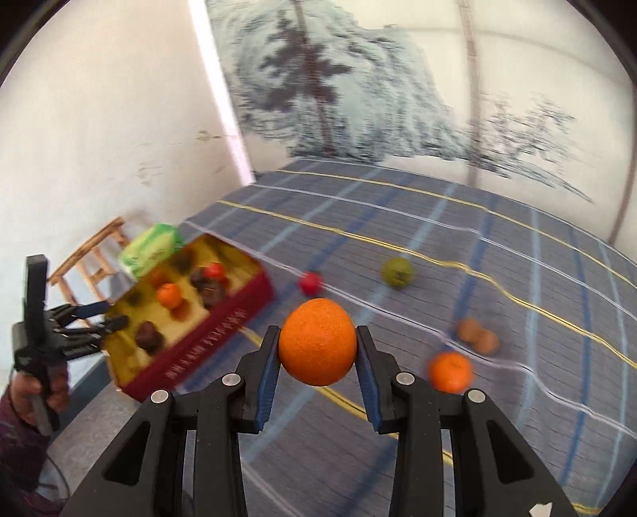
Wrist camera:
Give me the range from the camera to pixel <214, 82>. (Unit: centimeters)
82.5 centimeters

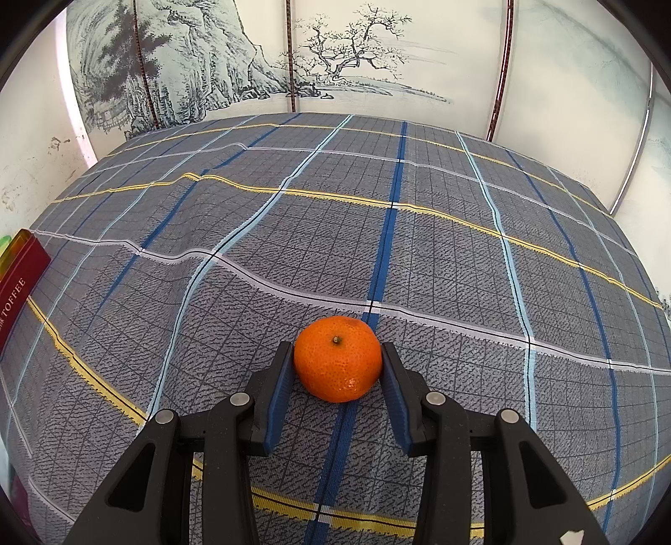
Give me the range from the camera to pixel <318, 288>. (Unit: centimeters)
15.5 centimeters

